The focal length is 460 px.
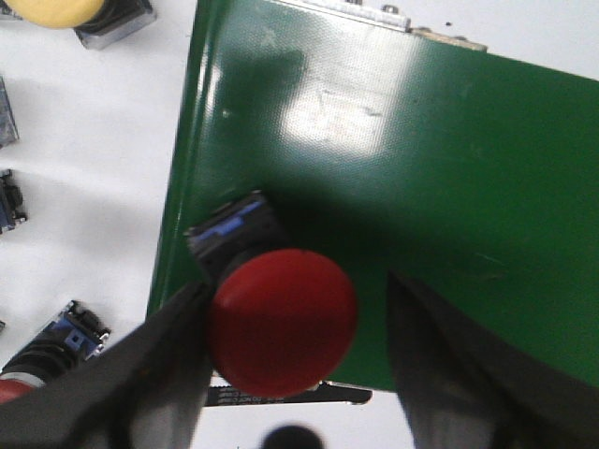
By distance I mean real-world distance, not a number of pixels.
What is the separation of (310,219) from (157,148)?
0.341 feet

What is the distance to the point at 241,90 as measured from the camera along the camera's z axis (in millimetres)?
174

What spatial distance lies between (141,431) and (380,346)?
144 mm

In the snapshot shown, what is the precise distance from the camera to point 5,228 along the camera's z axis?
0.226 metres

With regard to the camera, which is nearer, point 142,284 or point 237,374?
point 237,374

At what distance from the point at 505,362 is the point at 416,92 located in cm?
12.4

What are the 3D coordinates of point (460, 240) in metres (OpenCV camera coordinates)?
(0.068, 0.016, 0.195)

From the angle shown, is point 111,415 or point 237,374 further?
point 237,374

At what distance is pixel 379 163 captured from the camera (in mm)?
185

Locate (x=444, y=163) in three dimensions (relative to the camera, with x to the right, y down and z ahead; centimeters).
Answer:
(5.8, -1.6, 18.7)

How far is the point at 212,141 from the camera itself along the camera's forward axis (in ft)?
0.582

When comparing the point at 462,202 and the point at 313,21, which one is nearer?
the point at 313,21

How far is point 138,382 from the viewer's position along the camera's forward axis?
0.239ft

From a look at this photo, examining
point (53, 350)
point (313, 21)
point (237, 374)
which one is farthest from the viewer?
point (53, 350)

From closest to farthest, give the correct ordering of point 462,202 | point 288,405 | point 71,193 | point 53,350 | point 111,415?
1. point 111,415
2. point 462,202
3. point 53,350
4. point 71,193
5. point 288,405

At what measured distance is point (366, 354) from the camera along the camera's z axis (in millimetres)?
204

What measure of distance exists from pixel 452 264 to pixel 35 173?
0.699 ft

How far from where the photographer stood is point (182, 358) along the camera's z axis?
0.094 metres

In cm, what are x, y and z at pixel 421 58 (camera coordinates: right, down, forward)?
(4.7, -5.6, 17.7)

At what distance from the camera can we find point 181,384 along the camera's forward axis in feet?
0.307

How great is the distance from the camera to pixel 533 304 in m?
0.205

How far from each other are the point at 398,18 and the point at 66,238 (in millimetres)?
201

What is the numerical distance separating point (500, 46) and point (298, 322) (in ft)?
0.676
